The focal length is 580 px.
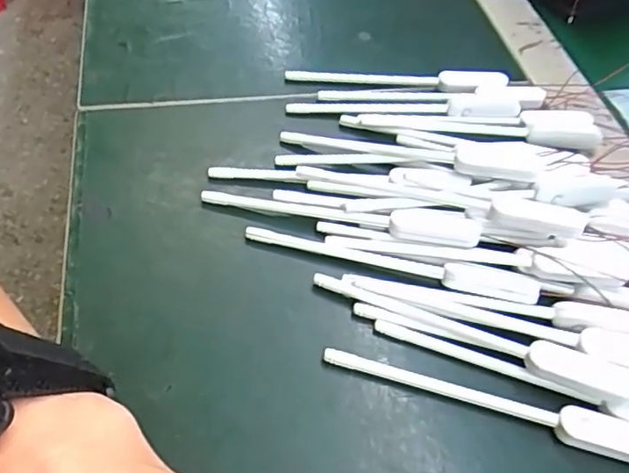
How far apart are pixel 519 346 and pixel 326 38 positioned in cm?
24.9

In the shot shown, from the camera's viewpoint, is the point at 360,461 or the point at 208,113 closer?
the point at 360,461

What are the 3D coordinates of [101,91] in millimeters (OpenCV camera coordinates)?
(-133, -91, 353)

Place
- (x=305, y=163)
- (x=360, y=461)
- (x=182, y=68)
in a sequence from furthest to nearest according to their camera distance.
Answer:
(x=182, y=68) → (x=305, y=163) → (x=360, y=461)

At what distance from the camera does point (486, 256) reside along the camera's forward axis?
30.0 centimetres

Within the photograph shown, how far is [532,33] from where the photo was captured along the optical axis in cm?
43.6

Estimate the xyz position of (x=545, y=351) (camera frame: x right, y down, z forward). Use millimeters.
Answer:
(101, 50, 267)

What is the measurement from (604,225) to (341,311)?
0.144 meters

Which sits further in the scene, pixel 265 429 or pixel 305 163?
pixel 305 163

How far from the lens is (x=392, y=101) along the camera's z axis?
0.372m

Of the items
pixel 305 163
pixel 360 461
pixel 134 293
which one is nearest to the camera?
pixel 360 461

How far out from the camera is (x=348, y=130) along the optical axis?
0.353 m

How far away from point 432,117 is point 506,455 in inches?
7.78

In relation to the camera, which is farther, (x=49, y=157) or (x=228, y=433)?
(x=49, y=157)

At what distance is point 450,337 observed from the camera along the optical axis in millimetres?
279

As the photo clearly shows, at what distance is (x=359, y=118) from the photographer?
0.356m

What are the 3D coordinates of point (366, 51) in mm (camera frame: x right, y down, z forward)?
(37, -131, 411)

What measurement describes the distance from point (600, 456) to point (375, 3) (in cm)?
32.9

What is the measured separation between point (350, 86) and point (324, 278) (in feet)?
0.496

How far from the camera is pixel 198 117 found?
356mm

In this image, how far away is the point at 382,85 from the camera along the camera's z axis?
15.00 inches

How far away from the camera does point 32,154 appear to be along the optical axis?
4.031 feet

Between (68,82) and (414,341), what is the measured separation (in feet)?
4.268
